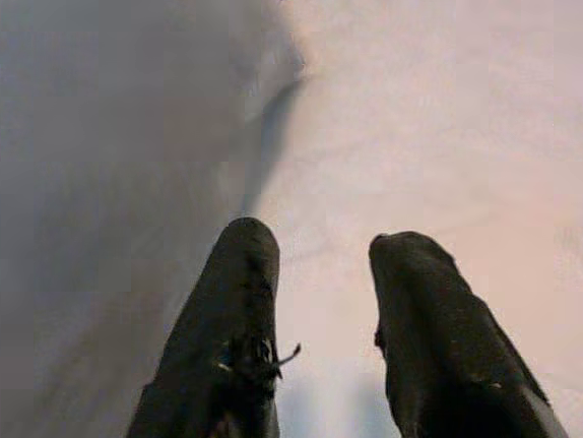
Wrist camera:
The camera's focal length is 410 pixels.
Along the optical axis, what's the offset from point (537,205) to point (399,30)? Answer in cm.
19.2 centimeters
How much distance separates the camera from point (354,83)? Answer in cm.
39.6 centimeters
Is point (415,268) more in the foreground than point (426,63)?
yep
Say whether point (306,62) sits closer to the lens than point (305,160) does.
nope
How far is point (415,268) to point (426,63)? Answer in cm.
38.7 centimeters
